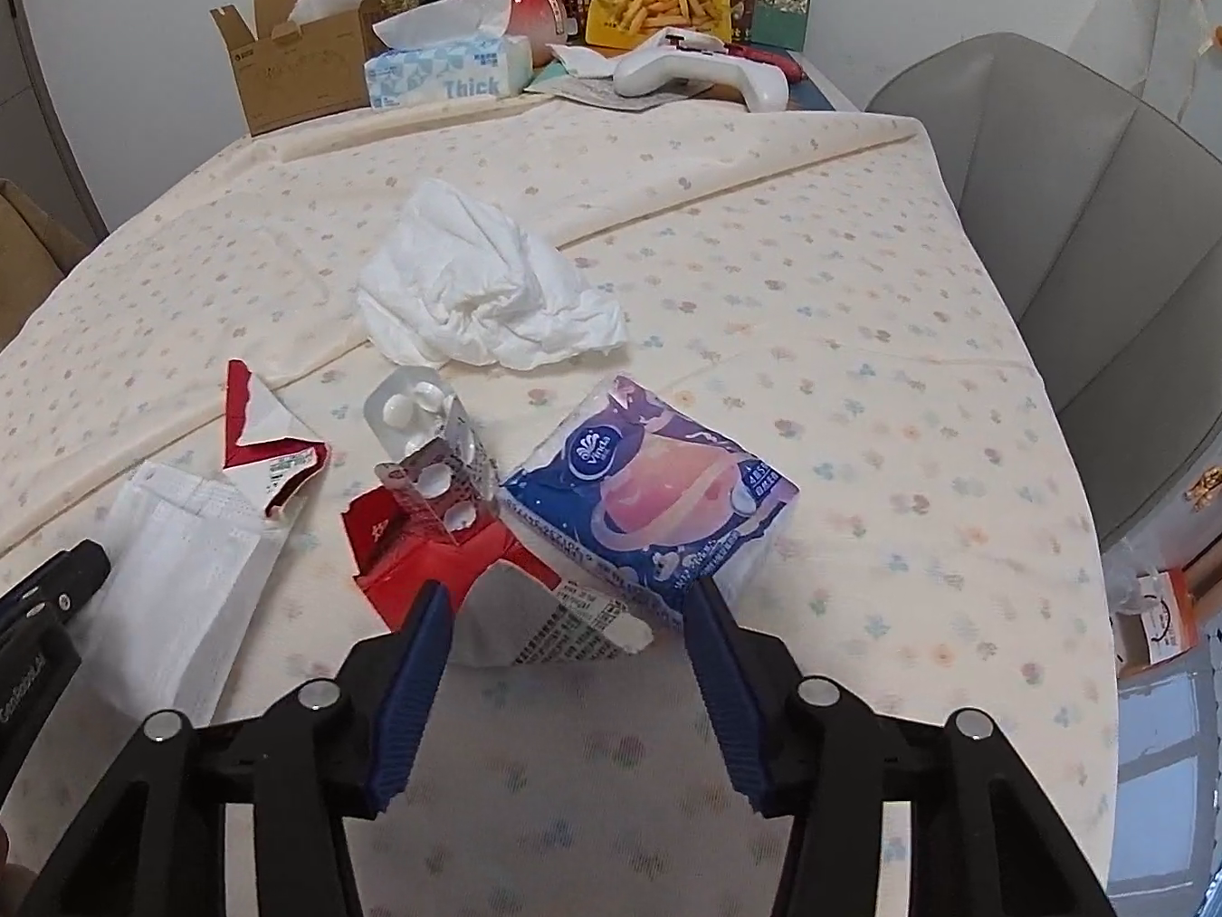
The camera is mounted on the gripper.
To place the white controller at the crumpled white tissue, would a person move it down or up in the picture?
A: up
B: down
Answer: B
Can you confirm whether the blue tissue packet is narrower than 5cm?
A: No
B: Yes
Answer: A
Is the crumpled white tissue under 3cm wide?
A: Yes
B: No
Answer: B
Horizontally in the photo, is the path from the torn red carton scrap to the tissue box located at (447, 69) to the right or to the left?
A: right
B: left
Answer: A
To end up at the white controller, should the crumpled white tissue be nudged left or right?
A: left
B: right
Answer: B
